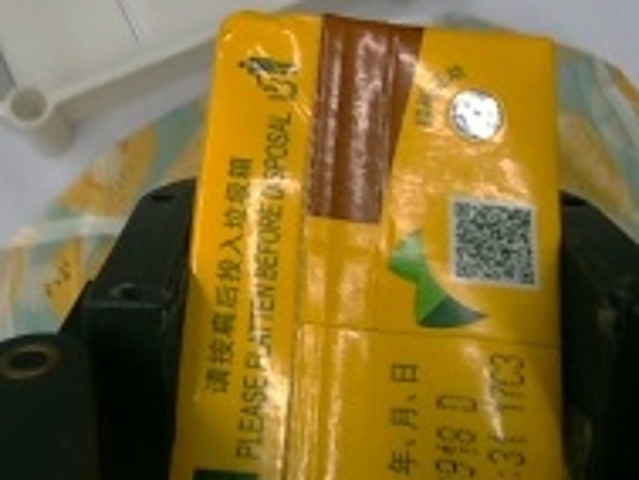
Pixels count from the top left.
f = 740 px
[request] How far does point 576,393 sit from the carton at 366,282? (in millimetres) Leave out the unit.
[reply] 25
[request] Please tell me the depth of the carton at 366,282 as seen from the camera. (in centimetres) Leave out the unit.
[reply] 8.2
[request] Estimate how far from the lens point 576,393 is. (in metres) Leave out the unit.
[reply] 0.080
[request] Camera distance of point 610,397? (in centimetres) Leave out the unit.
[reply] 7.4
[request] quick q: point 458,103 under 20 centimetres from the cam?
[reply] Yep
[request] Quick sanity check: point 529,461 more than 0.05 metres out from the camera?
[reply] Yep
